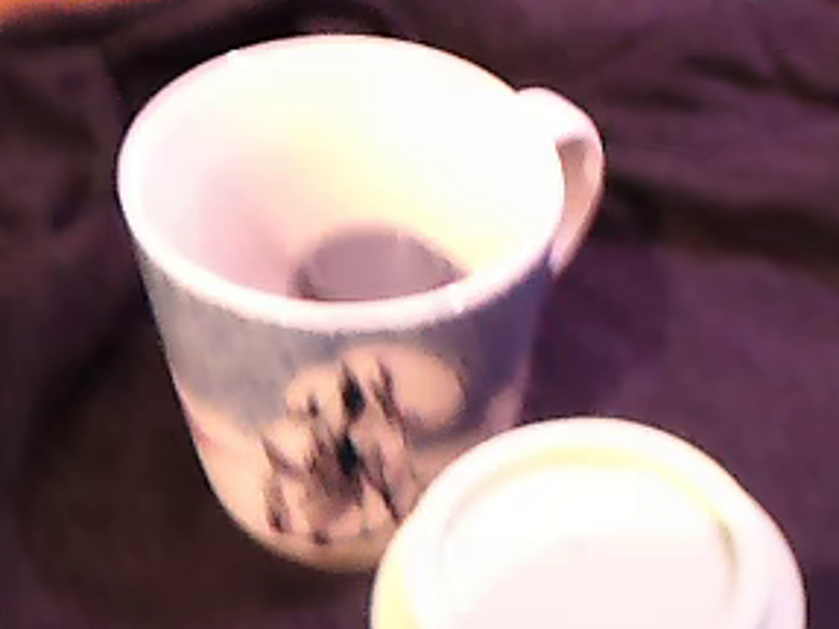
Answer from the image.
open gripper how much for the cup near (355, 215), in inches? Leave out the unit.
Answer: 3.2
